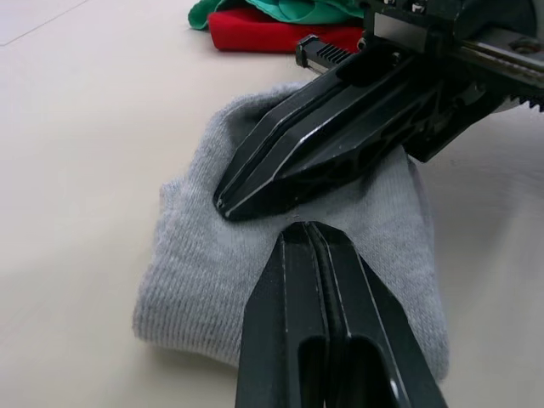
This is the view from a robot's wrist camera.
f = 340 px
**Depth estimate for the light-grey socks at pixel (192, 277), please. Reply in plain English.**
From the viewpoint of this photo, the light-grey socks at pixel (192, 277) is 3.1 in away.

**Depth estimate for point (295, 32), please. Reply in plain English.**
From the viewpoint of this photo, point (295, 32) is 9.0 in away.

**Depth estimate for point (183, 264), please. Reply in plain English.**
From the viewpoint of this photo, point (183, 264) is 3.1 in away.

